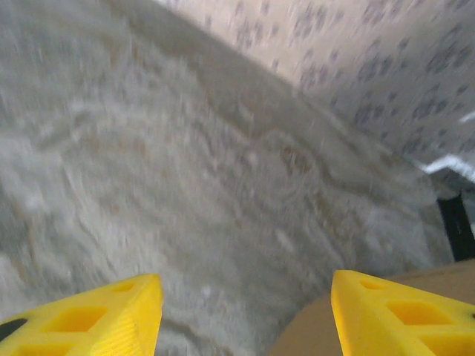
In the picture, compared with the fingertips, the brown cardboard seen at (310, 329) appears lower.
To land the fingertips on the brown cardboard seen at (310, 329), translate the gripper 0.066 m right, 0.185 m down and 0.124 m forward.
